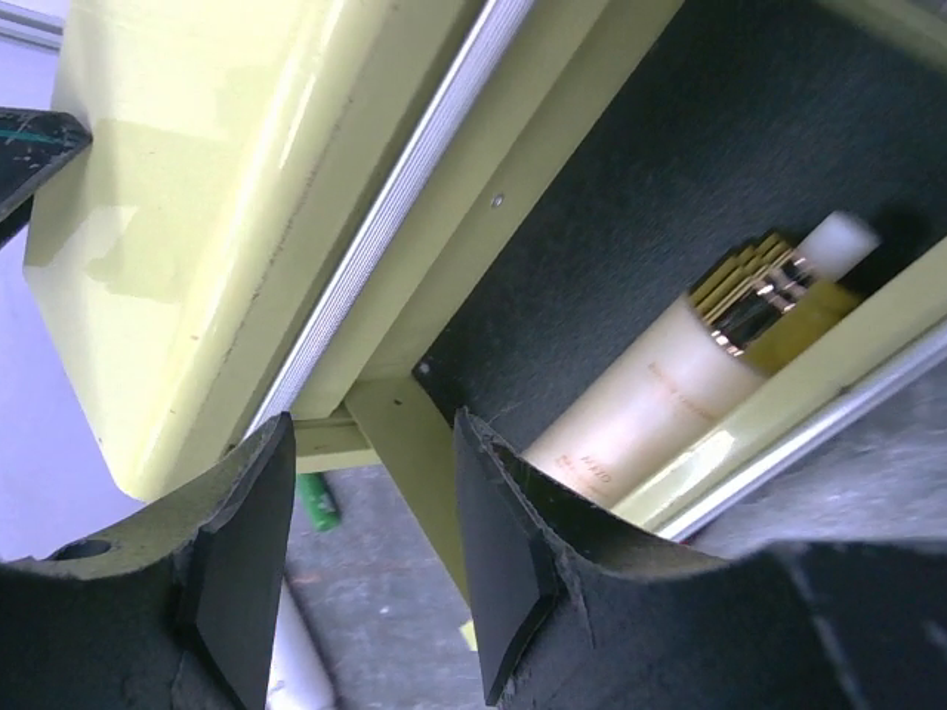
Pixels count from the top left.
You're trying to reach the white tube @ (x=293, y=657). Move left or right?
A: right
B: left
B
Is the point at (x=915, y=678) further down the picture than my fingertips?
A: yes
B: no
A
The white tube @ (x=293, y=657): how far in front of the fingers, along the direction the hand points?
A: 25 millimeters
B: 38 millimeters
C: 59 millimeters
B
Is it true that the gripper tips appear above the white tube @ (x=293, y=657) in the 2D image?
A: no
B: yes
B
